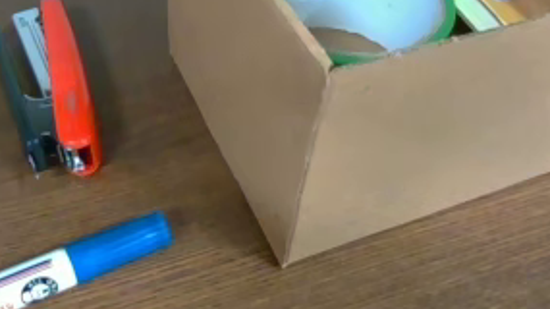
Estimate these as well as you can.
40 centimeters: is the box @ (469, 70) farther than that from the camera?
No.

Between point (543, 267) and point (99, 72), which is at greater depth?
point (99, 72)

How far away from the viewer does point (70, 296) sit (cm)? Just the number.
22

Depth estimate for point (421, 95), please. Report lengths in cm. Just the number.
19

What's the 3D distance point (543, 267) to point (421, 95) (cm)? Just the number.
11

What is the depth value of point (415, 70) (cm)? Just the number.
18

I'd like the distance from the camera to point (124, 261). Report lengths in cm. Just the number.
23

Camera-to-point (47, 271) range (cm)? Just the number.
21

